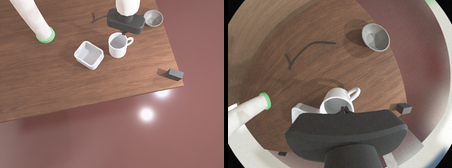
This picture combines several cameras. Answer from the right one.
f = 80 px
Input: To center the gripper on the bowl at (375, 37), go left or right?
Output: right
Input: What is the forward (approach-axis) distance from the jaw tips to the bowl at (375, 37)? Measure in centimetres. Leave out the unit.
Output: 10.1
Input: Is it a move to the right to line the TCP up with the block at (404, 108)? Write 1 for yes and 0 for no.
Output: 1
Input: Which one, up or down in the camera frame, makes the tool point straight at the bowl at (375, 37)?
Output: up
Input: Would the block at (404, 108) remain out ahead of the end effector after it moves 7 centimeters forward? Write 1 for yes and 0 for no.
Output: 0
